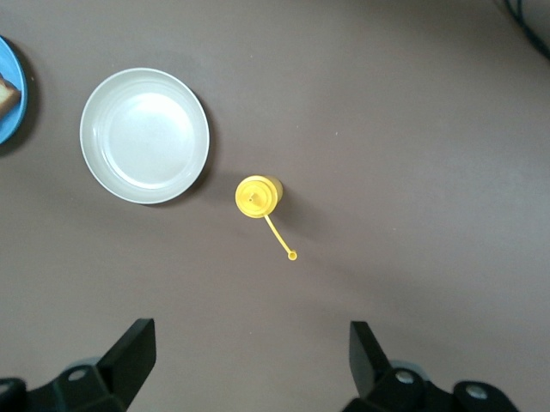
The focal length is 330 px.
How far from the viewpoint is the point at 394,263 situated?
1.670ft

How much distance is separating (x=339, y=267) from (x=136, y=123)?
0.384 meters

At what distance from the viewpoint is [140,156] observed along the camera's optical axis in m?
0.513

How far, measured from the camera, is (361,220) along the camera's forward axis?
0.504m

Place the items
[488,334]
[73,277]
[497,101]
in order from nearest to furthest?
[497,101] → [488,334] → [73,277]

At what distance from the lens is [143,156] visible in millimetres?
513

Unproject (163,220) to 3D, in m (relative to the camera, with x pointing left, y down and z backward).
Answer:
(0.181, 0.020, -0.530)

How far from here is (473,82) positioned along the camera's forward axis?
1.546ft

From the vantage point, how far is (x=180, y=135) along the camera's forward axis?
1.654 ft

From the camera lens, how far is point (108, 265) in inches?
21.52

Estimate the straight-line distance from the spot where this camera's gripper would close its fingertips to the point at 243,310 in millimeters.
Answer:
392

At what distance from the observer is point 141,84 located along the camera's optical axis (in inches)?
19.40

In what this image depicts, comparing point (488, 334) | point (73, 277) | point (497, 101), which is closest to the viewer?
point (497, 101)

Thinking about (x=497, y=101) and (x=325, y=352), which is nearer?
(x=497, y=101)

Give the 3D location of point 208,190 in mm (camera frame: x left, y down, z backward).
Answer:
(107, -27, -518)

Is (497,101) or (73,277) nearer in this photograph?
(497,101)

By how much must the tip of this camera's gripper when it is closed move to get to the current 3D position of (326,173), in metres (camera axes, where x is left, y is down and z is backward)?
(-0.084, -0.110, -0.335)

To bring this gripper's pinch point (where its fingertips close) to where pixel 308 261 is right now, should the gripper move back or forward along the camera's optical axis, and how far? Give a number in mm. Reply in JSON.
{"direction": "forward", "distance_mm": 355}

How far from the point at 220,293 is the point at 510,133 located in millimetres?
499

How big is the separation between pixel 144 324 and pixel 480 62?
0.540 m

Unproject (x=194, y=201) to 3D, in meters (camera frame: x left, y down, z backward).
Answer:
(0.129, -0.010, -0.522)

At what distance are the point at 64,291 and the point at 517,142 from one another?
2.467 ft

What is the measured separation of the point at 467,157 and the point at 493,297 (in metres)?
0.219

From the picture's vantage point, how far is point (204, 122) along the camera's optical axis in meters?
0.482

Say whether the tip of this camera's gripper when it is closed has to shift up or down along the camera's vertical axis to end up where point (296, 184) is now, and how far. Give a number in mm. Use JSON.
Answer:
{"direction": "up", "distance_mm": 95}

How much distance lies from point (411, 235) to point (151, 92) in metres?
0.447

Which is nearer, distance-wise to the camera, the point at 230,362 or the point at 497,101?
the point at 497,101
